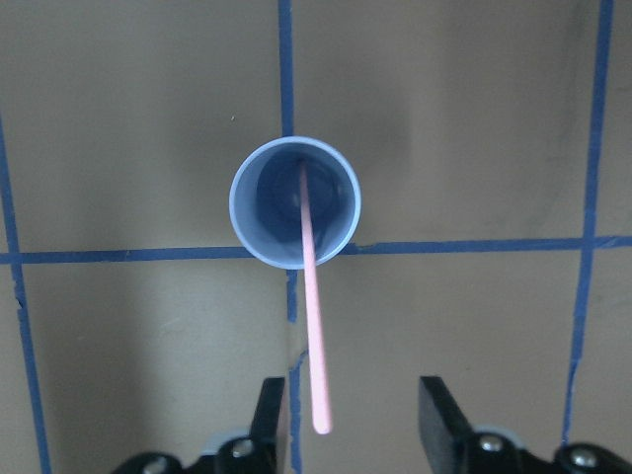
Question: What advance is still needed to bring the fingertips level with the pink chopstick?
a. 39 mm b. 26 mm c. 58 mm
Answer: a

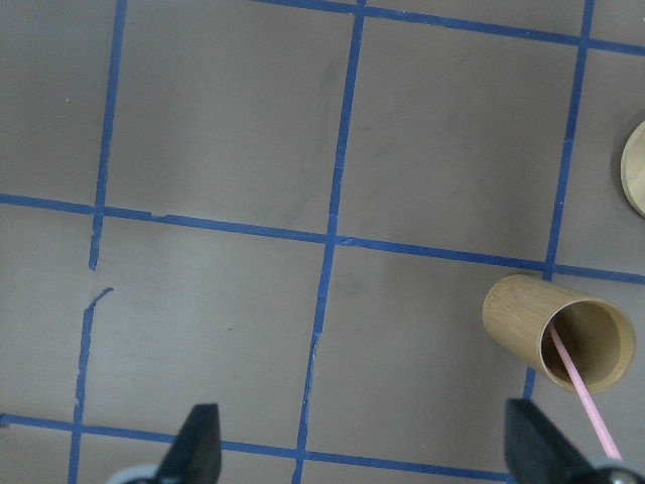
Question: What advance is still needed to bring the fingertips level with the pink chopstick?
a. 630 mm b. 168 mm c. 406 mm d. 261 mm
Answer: b

